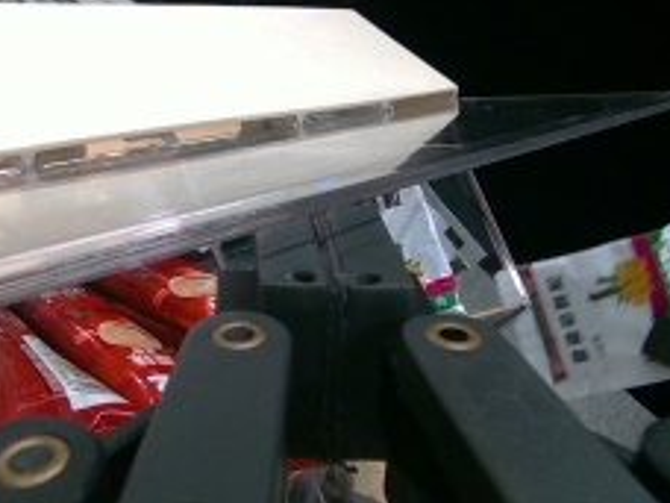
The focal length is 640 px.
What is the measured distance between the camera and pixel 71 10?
18.3 centimetres

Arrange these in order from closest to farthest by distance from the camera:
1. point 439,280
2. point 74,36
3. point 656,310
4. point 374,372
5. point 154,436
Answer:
1. point 154,436
2. point 374,372
3. point 74,36
4. point 439,280
5. point 656,310

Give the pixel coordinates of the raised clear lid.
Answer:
(10, 116)

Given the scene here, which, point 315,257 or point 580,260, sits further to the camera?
point 580,260

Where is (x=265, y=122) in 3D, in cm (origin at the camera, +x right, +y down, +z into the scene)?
(-2.1, -3.9, 19.0)

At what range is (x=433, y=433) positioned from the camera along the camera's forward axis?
6.9cm

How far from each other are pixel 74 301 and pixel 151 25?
96 millimetres

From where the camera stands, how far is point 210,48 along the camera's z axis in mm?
203

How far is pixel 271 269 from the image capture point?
0.091m

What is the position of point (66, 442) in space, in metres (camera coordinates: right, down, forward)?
(-0.026, 0.018, 0.059)

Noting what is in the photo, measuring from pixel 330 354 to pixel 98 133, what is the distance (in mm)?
93

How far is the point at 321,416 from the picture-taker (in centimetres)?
9.0

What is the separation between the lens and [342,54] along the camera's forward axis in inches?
9.52

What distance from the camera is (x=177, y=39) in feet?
0.649

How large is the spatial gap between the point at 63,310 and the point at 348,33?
0.166 meters

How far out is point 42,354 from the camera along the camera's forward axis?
0.118 m

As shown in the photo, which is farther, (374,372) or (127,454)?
(374,372)
